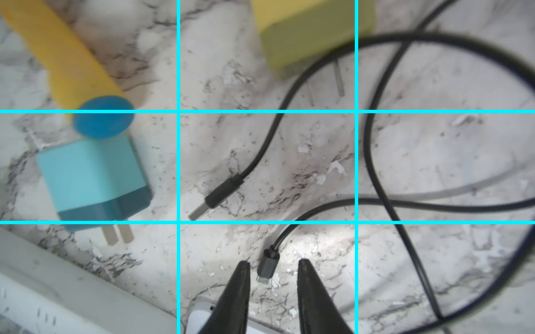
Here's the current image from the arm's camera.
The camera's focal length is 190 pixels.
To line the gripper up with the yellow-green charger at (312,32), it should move 1.5 cm to the right and 9.8 cm up.
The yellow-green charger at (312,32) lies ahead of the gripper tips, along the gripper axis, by 1.9 cm.
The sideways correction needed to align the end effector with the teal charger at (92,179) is 9.2 cm to the left.
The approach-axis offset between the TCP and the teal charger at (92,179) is 2.0 cm.
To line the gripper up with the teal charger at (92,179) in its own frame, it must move 3.9 cm up.
